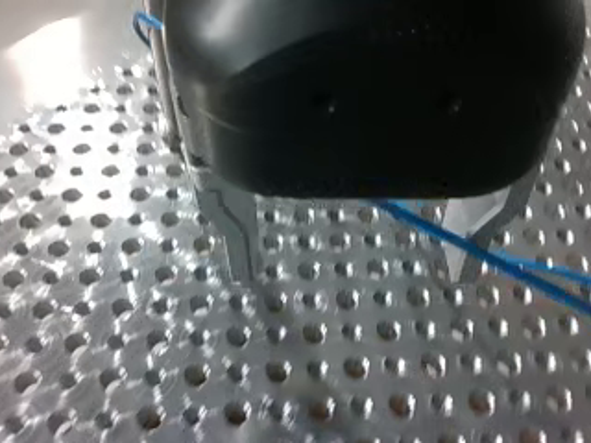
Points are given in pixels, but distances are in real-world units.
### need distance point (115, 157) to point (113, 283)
7 centimeters

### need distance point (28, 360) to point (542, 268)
20 centimeters

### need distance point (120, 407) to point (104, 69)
19 centimeters

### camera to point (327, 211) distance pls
25 centimeters

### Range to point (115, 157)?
26 centimeters

